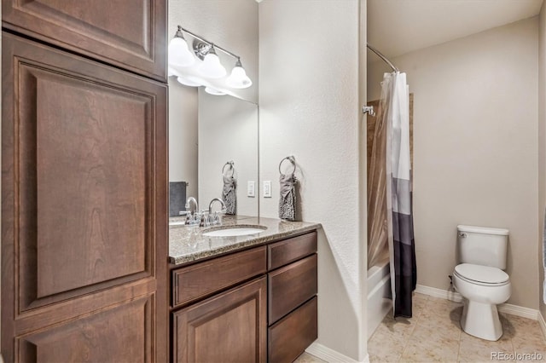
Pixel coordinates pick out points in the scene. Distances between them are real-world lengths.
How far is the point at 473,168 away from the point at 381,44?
58.2 inches

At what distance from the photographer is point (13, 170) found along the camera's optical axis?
2.19 ft

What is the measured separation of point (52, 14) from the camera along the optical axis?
0.73 m

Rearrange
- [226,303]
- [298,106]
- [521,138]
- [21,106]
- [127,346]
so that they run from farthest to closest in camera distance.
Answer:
[521,138] → [298,106] → [226,303] → [127,346] → [21,106]

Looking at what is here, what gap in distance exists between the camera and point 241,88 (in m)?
2.07

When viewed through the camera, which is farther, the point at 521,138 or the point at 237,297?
the point at 521,138

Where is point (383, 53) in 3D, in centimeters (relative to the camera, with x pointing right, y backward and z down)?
(117, -297, -136)

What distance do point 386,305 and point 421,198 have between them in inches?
45.3

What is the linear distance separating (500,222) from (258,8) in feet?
9.02

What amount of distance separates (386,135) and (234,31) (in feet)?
4.73

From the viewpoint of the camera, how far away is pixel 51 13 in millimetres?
729

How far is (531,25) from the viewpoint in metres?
2.34

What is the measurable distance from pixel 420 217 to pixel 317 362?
1.83 metres

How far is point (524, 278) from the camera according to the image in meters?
2.40

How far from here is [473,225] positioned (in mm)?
2602

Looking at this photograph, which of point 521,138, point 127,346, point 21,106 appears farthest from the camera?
point 521,138

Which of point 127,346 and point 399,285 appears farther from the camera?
point 399,285

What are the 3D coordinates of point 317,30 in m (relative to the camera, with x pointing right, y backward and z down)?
(0.30, -1.88, -1.01)

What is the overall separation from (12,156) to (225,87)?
4.93ft

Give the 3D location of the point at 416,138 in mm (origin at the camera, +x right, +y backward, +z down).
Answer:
(1487, -2900, -446)

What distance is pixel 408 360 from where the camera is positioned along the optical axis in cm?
182

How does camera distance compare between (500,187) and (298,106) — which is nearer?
(298,106)

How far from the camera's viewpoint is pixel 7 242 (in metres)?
0.65
